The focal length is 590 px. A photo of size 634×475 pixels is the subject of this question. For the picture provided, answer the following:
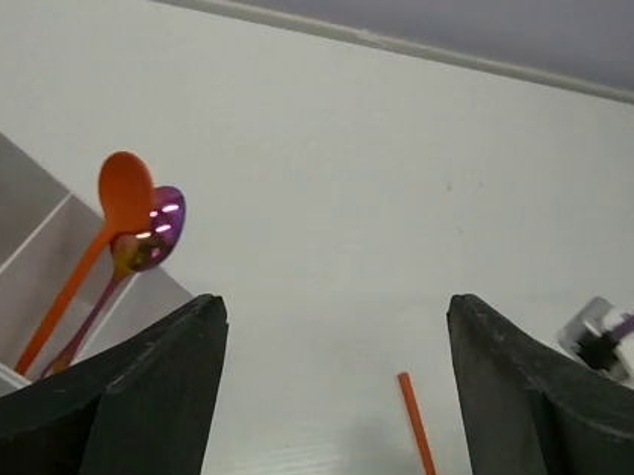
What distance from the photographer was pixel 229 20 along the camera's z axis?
2.027 ft

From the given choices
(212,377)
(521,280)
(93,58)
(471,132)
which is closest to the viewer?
(212,377)

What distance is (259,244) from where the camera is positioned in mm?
485

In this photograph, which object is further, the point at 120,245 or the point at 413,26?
the point at 413,26

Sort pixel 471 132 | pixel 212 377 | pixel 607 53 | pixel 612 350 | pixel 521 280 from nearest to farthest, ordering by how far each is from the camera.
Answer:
pixel 212 377, pixel 612 350, pixel 521 280, pixel 471 132, pixel 607 53

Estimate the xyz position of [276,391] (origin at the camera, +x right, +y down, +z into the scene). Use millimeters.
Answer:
(-29, 110, 425)

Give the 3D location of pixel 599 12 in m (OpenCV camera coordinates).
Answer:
(0.367, -0.292, 0.739)

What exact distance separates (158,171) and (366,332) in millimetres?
213

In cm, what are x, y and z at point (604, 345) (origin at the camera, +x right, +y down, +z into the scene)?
(15.2, 5.7, 30.3)

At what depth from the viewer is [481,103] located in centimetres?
70.3

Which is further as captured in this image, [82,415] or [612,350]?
[612,350]

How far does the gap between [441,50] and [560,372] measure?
718 mm

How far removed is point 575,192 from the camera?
678 mm

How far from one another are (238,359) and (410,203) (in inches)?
9.36

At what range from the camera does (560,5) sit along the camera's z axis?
72.2 cm

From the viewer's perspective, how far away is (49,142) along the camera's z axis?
0.47 metres

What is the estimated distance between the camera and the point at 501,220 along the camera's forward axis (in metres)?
0.61

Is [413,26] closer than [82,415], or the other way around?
[82,415]

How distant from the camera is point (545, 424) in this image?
0.244 feet

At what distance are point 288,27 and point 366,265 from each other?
323mm

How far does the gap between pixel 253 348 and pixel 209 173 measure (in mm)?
158

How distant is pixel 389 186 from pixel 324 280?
136 mm

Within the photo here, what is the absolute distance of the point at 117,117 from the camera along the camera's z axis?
50.2 centimetres
